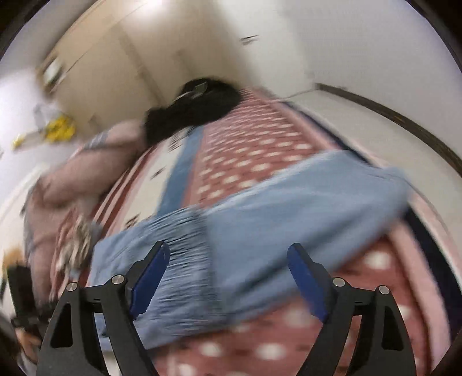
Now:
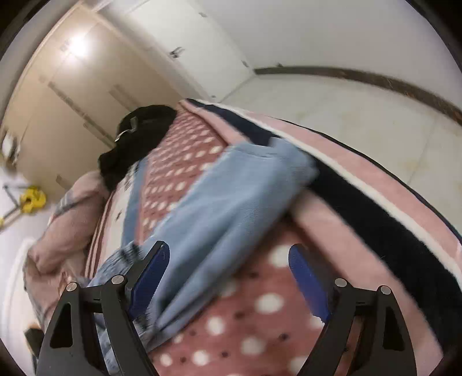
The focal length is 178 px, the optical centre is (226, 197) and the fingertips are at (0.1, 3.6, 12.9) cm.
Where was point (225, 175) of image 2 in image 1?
[327, 175]
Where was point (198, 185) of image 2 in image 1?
[291, 174]
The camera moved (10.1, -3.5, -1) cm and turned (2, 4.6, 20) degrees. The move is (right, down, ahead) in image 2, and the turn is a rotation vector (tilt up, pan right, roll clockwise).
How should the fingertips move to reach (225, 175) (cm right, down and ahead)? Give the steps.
In image 1: (327, 175)
Lens distortion: too large to triangulate
Depth ≈ 21.8 cm
Right of the camera = (x - centre x) * depth / focal length = (225 - 226) * 21.8 / 178 = -0.1 cm
Down from the camera = (y - centre y) * depth / focal length = (175 - 197) * 21.8 / 178 = -2.7 cm
From the fingertips = (right, down, depth) - fingertips = (-0.1, -2.7, 21.8) - (0.1, 3.6, 12.9) = (-0.2, -6.3, 8.9) cm
Between the fingers? no
